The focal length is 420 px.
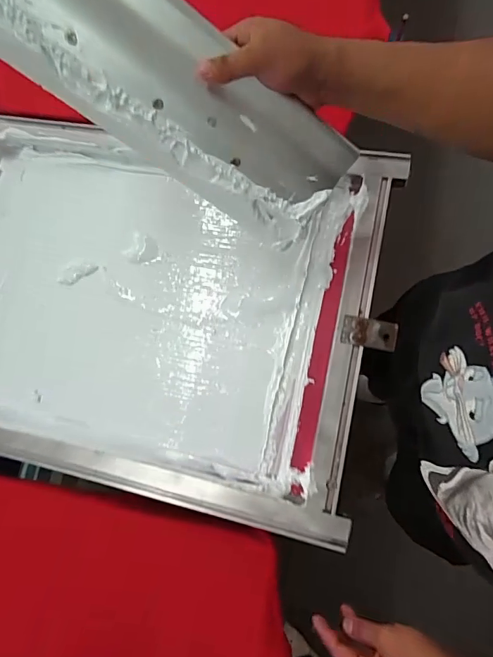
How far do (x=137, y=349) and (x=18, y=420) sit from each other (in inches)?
7.88

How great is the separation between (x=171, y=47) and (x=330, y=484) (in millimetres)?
510

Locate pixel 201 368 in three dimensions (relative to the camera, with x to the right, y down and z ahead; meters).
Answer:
(-0.066, 0.057, 0.598)

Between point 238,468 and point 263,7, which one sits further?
point 263,7

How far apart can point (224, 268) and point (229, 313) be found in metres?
0.068

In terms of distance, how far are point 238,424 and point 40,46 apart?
1.557 feet

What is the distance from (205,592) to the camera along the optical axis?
2.622 ft

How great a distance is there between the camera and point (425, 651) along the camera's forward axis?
41.7 cm

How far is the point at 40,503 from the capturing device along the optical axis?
0.906 meters

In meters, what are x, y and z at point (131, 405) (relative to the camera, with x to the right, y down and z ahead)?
(-0.165, 0.110, 0.598)

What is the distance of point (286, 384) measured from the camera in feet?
1.913

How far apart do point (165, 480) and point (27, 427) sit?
22.3cm

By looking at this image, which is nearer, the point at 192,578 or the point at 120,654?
the point at 120,654

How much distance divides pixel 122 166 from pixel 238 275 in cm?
26.3

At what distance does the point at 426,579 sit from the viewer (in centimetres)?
118.0

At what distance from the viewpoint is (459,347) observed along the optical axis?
370mm

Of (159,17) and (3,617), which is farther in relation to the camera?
(3,617)

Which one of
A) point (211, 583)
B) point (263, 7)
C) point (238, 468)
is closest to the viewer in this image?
point (238, 468)

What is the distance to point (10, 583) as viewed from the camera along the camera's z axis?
77.1 cm

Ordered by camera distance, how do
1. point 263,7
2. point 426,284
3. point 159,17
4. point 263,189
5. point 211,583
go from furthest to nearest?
point 263,7 > point 211,583 > point 426,284 > point 263,189 > point 159,17

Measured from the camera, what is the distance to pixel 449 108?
1.337ft

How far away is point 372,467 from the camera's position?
1.327 meters

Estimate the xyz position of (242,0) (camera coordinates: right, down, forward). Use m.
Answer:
(-0.011, -0.697, 0.911)
